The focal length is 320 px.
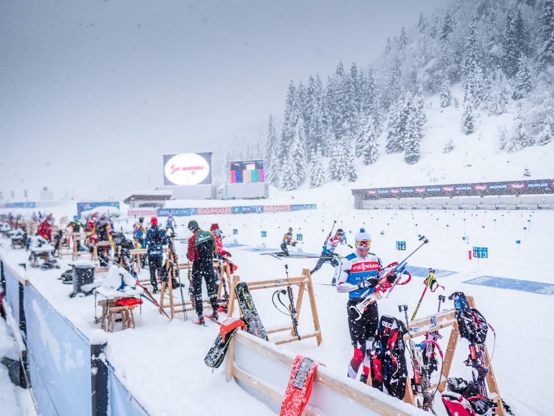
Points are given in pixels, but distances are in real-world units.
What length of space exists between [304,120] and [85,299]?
239 feet

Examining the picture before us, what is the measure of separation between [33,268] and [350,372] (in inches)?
561

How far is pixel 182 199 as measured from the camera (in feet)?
187

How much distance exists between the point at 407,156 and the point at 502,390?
59233mm

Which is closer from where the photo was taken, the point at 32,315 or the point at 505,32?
the point at 32,315

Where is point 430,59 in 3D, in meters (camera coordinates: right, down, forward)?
(37.03, -35.85, 78.28)

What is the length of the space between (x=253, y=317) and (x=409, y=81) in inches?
3480

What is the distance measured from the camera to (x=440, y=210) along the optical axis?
119 ft

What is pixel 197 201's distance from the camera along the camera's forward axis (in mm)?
51269

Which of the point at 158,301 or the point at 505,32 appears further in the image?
the point at 505,32

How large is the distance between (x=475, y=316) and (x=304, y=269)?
314cm

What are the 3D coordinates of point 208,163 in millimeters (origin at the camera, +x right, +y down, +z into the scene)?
(-12134, -7804, 56923)

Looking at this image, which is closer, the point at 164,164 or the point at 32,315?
the point at 32,315

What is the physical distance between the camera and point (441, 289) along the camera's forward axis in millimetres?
9193

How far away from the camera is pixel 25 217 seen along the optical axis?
43.2 meters

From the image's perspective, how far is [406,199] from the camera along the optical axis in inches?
1598

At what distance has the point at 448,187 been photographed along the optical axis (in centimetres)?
3749

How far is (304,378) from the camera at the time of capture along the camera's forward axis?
8.63 feet

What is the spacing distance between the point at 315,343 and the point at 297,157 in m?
61.9

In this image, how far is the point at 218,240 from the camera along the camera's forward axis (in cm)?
903

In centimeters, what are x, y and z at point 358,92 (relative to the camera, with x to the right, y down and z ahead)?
(1941, -2758, 7701)

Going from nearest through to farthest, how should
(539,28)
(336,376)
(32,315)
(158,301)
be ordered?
(336,376) < (32,315) < (158,301) < (539,28)

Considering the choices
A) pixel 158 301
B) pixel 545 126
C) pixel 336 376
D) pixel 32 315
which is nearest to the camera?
pixel 336 376
